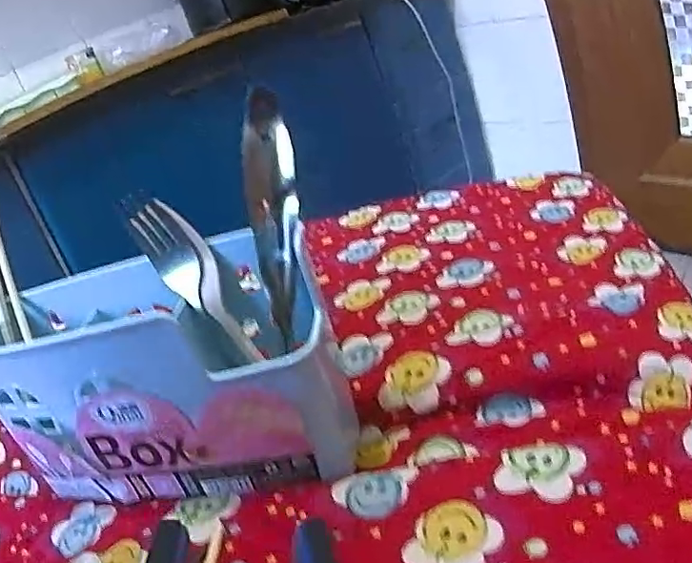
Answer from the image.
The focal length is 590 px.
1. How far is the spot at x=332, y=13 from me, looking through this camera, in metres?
Depth: 1.186 metres.
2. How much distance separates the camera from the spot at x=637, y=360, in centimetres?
Roughly 27.9 centimetres.
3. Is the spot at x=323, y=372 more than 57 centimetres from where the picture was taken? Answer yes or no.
no
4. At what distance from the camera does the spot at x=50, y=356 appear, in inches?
Its depth is about 9.3 inches.
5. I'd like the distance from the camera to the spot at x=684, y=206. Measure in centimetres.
133.3 centimetres, roughly.
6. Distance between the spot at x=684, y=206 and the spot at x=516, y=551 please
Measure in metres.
~1.434 metres
